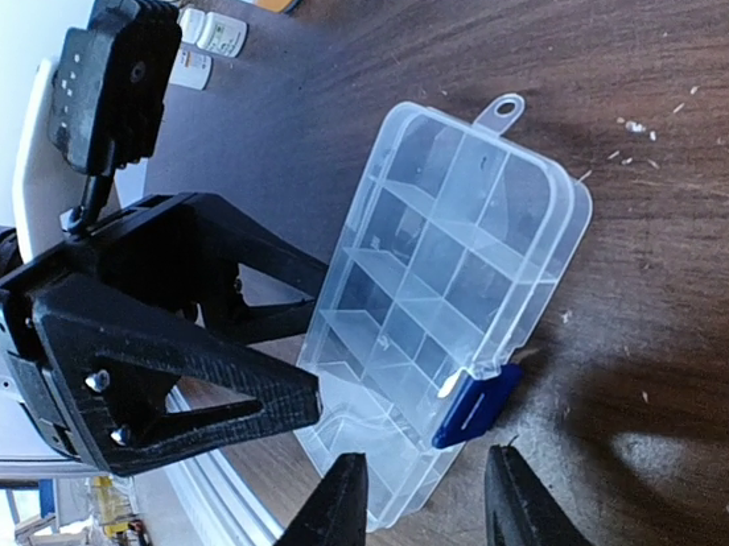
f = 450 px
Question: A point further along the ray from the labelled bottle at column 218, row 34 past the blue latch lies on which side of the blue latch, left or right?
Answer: right

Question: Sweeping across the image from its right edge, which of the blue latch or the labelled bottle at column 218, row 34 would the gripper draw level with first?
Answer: the blue latch

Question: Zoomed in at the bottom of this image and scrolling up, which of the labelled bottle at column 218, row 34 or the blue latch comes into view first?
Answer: the blue latch

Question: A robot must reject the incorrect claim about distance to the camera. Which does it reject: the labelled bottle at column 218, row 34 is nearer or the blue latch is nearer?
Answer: the labelled bottle is nearer

